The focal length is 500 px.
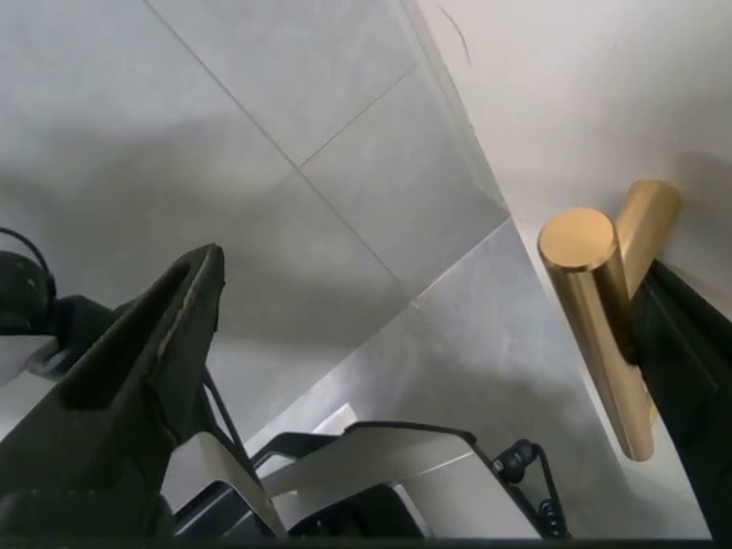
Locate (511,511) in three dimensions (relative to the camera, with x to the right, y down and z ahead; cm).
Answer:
(14.7, 24.0, 49.8)

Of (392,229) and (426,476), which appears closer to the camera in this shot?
(426,476)

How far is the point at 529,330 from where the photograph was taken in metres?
0.81

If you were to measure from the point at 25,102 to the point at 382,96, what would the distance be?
40.4 cm

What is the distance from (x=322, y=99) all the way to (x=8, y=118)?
1.116 feet

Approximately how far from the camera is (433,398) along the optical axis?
856mm

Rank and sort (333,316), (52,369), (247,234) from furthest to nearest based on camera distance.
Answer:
(333,316)
(247,234)
(52,369)

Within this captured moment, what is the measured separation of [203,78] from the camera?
564mm

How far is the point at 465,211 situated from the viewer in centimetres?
85.6

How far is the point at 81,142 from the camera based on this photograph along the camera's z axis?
0.56 meters

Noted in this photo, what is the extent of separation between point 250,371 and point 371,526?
0.41m

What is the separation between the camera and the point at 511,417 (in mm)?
768

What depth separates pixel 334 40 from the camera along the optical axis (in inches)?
23.29

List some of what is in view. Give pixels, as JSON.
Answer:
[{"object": "handle", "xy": [603, 330]}]

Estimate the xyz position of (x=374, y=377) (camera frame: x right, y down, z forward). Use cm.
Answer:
(1.6, 19.4, 94.4)

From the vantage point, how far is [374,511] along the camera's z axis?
579mm

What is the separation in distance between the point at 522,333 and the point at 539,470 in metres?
0.29

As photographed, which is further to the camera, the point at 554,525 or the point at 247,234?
the point at 247,234
